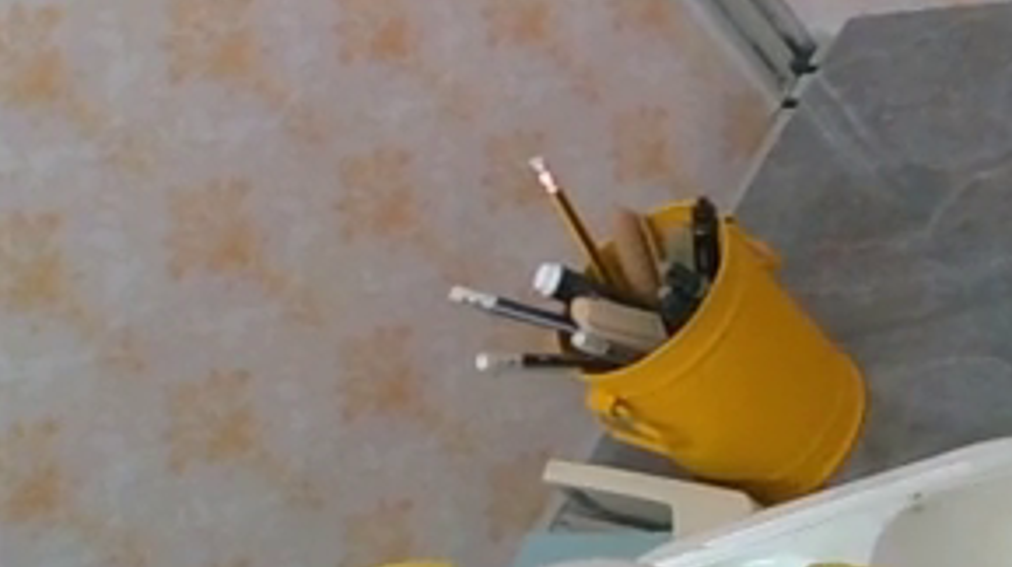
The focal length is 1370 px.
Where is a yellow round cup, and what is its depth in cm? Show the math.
Pixel: (747, 400)
Endpoints: (678, 463), (806, 315)
Size in the image = √((806 − 678)² + (463 − 315)²) = 196 px
Actual size ≈ 8.7 cm
Distance = focal length × actual size ÷ size in the image = 1370 × 8.7 ÷ 196 = 60.8 cm
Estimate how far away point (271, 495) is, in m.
0.70
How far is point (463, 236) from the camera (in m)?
0.78
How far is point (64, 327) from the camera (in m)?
0.63
